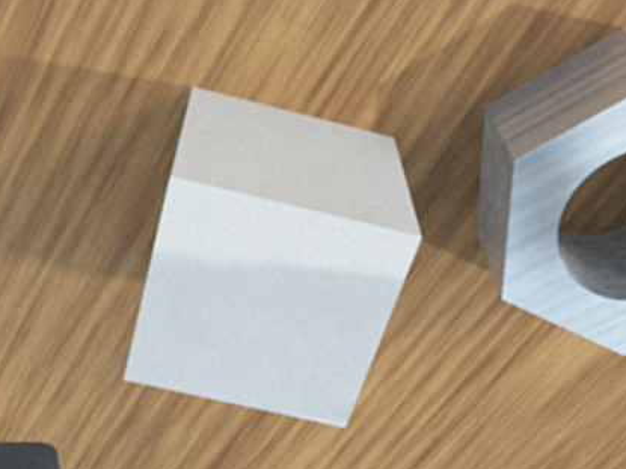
Query: Which is more close to camera, the surface at (15, 49) or the surface at (98, 415)?
Result: The surface at (15, 49).
Query: the depth at the cube at pixel (273, 260)?
Result: ~3.8 inches.
Query: Which has the larger depth value, the surface at (395, 139) or the surface at (202, 312)?
Result: The surface at (395, 139).
